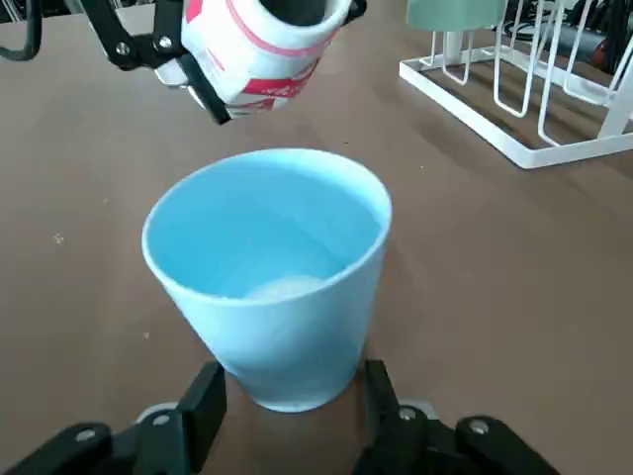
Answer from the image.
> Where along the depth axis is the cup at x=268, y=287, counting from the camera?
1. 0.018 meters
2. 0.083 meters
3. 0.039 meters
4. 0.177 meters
4. 0.177 meters
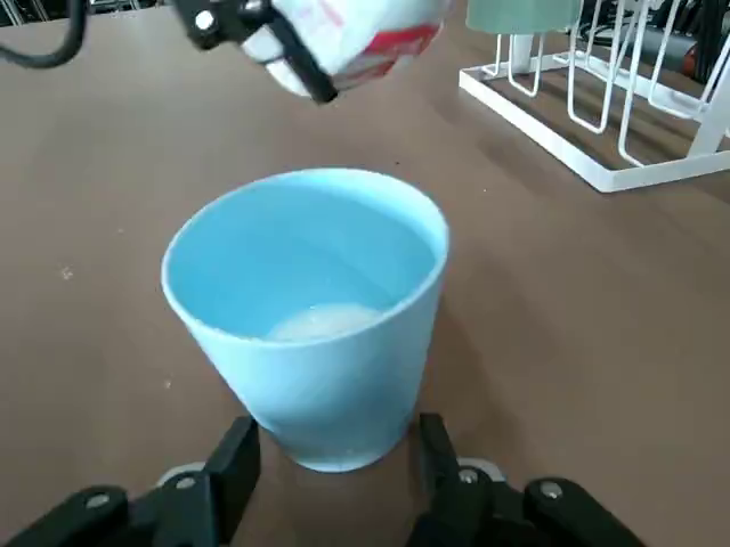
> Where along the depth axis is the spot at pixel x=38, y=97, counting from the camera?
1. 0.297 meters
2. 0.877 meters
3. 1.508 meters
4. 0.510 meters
4. 0.510 meters
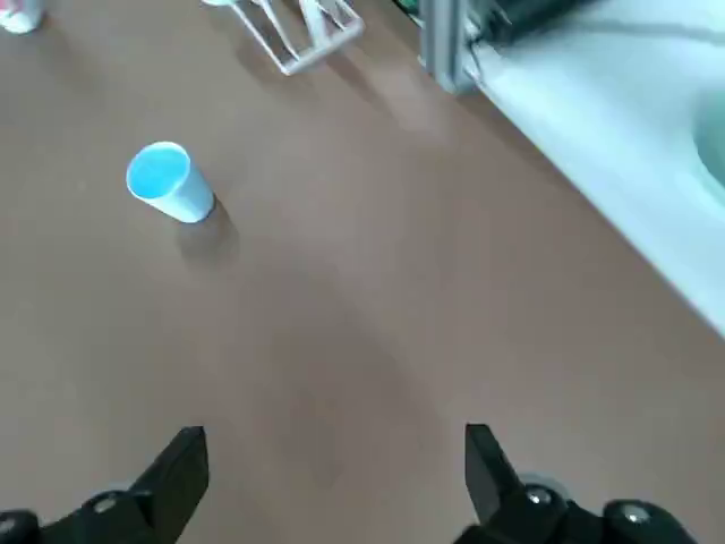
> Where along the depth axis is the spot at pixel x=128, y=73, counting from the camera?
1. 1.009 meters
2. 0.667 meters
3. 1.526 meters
2. 0.667 meters
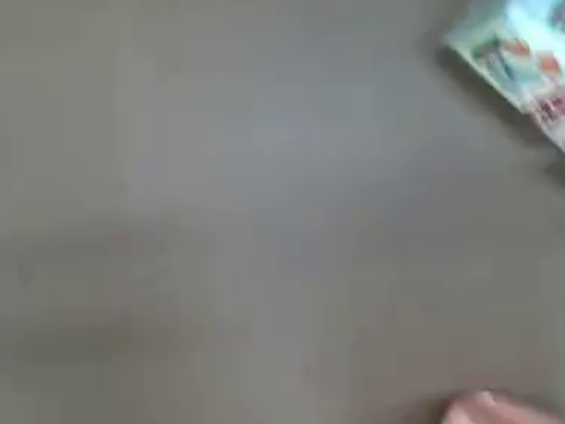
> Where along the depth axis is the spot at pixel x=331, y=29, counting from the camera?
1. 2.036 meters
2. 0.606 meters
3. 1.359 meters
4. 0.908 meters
2. 0.606 meters
